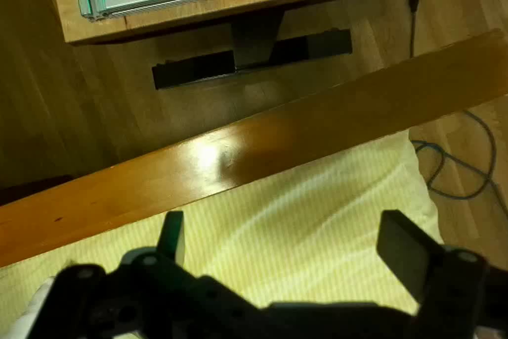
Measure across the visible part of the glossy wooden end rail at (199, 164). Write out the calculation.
True size ≈ 6.3 cm
Edge pixels: (191, 139), (210, 195)
Apparent size = √((210 - 191)² + (195 - 139)²) = 59 px
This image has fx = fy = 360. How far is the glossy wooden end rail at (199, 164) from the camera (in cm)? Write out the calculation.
Depth = focal length · true size / apparent size = 360 · 6.3 / 59 = 38.4 cm
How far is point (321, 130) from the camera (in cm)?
36.7
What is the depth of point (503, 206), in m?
1.189
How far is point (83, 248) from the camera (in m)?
0.489
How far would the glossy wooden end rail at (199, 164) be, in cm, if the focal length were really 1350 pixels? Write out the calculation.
Depth = focal length · true size / apparent size = 1350 · 6.3 / 59 = 144.2 cm
